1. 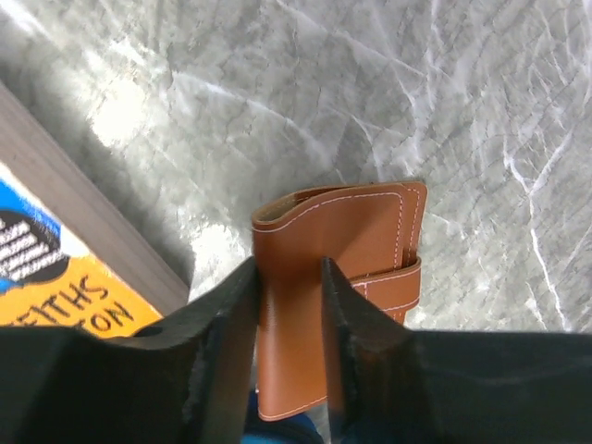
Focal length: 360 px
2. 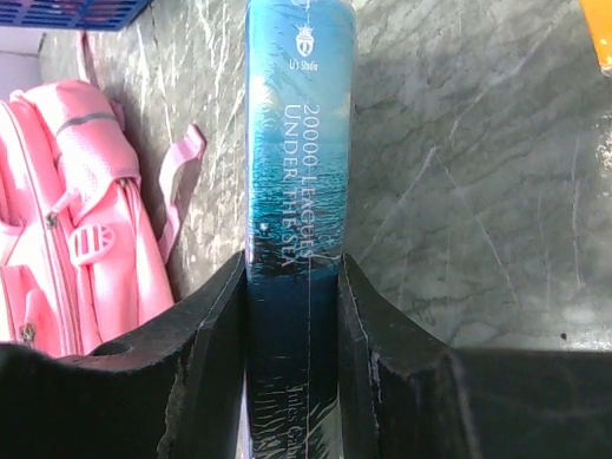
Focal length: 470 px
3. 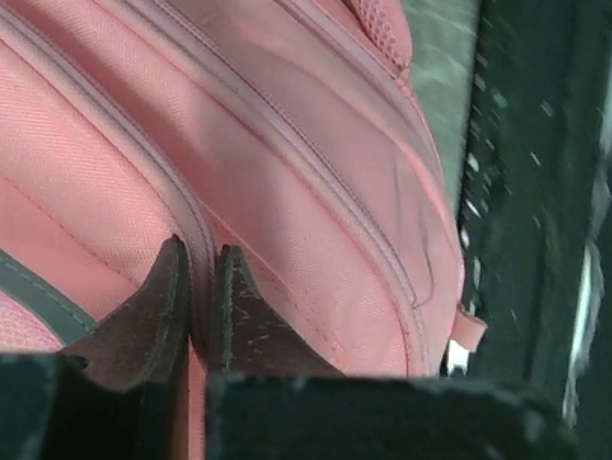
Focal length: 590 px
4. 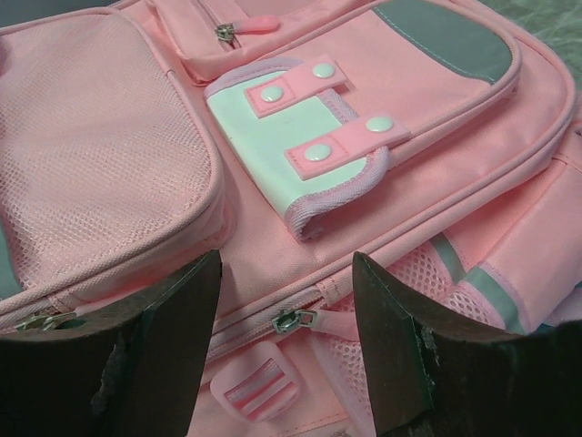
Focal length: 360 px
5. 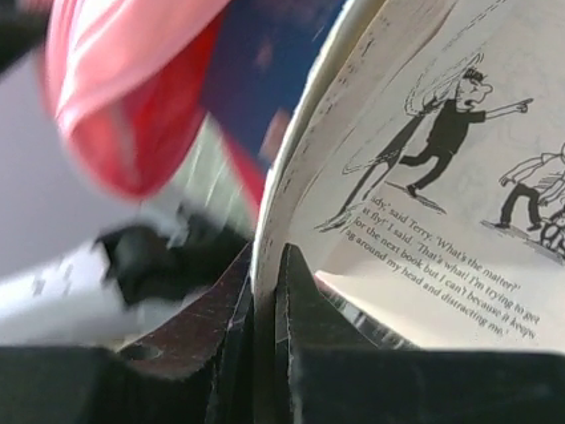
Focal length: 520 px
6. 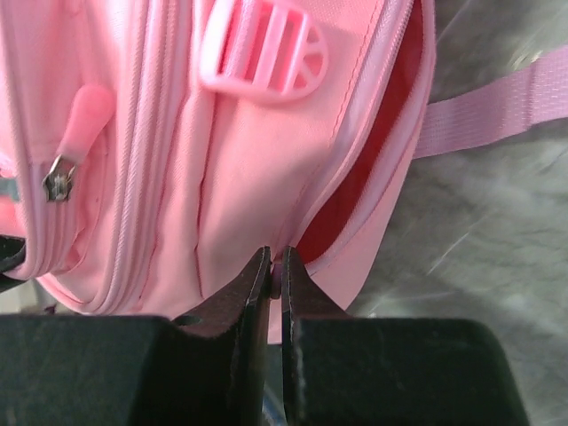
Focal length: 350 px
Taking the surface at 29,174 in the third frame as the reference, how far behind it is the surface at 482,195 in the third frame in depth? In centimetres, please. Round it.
approx. 17 cm
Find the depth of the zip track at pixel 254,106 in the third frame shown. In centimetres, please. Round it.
approx. 15 cm
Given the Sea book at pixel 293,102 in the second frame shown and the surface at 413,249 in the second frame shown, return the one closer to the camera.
the Sea book at pixel 293,102 in the second frame shown
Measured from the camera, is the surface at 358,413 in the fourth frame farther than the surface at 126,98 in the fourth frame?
no
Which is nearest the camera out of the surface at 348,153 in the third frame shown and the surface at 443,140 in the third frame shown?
the surface at 348,153 in the third frame shown
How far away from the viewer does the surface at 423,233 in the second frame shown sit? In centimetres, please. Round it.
approx. 20 cm
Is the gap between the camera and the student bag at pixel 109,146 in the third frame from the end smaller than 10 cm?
no
